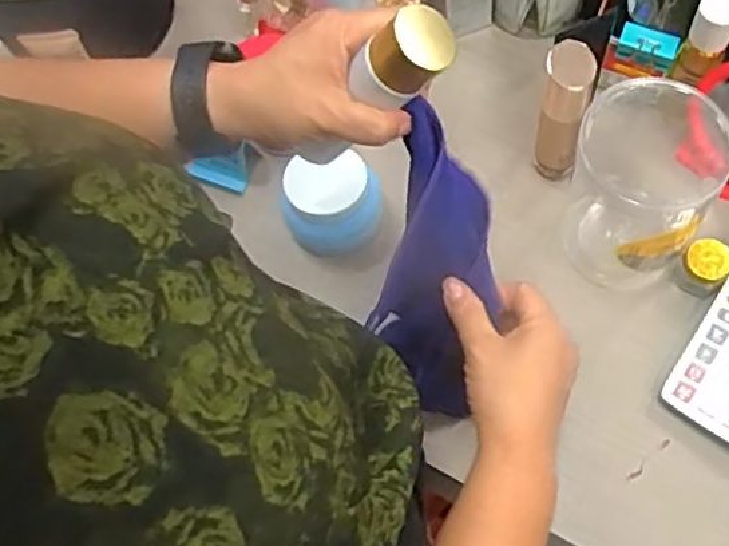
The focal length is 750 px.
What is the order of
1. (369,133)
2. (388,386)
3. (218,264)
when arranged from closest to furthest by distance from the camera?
(218,264), (369,133), (388,386)

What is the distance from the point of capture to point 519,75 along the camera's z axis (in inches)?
29.24

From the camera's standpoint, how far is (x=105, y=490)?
229 millimetres

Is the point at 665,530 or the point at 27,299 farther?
the point at 665,530

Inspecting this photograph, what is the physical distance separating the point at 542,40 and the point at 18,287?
0.62m

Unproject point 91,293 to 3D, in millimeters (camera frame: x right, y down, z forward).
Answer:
(-91, 7, 273)

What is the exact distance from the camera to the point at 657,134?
0.70 meters

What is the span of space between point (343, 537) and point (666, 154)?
0.54 m

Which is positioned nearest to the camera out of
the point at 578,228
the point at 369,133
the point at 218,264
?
the point at 218,264

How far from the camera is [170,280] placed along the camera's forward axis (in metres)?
0.29

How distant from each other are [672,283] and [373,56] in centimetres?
36.4

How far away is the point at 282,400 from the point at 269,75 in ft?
0.70

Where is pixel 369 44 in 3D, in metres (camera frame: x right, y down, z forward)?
(0.004, -0.124, 0.412)

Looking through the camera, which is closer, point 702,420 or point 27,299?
point 27,299

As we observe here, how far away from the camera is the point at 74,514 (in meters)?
0.22

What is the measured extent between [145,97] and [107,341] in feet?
0.80

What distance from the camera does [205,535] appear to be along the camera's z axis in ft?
0.79

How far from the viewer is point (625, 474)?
0.57 metres

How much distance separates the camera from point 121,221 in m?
0.31

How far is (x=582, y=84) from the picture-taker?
0.57 meters

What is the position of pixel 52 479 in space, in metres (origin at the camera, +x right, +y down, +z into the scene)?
(-0.084, 0.057, 0.223)

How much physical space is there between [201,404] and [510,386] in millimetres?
212
